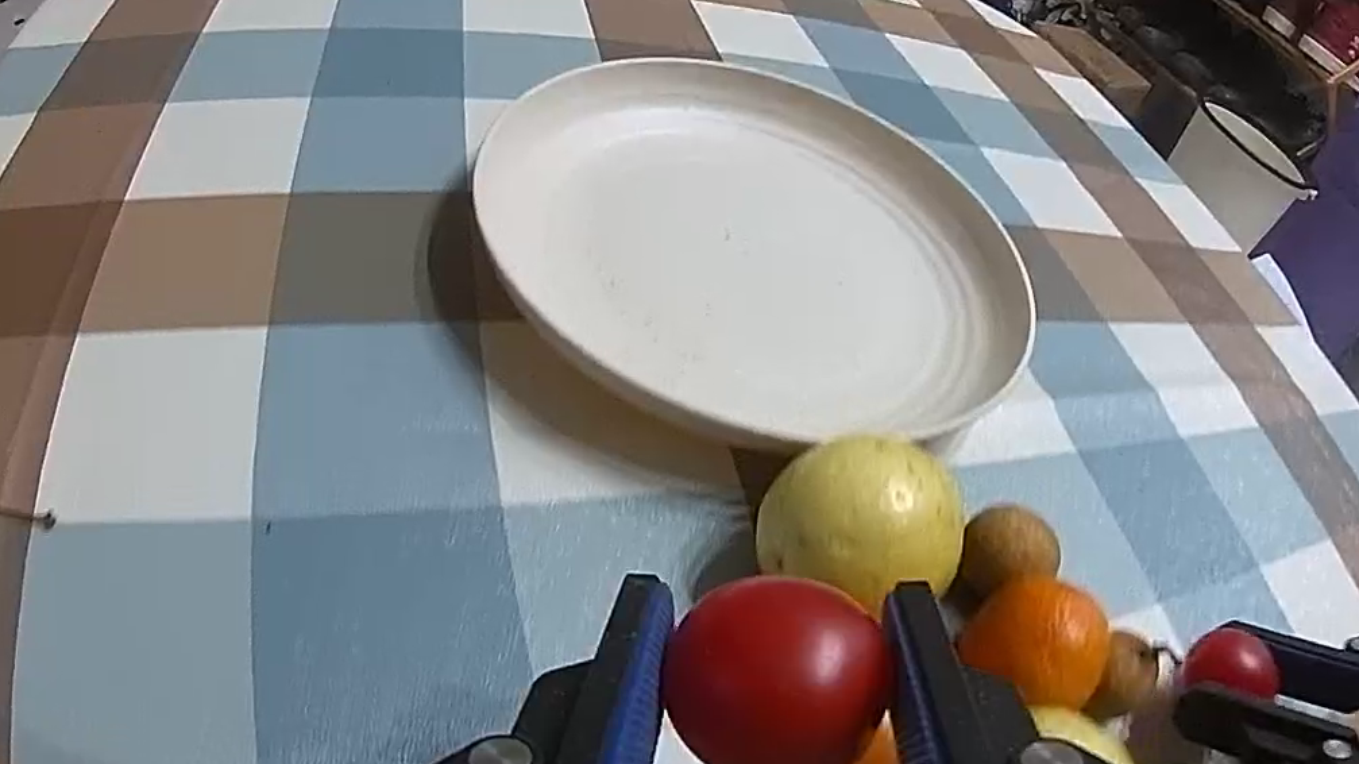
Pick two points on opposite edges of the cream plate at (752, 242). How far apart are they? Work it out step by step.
Physical size ~ 19.3 cm
Opposite edges: (474, 161), (1029, 358)
Apparent size = sqrt((1029 - 474)**2 + (358 - 161)**2) = 589 px
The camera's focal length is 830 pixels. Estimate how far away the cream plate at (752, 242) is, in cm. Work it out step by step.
Distance from the camera = focal length * physical size / apparent size = 830 * 19.3 / 589 = 27.2 cm
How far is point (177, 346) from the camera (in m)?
0.192
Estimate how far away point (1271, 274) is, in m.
1.267
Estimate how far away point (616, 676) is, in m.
0.096
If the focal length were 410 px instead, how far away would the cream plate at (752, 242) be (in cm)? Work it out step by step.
Distance from the camera = focal length * physical size / apparent size = 410 * 19.3 / 589 = 13.4 cm
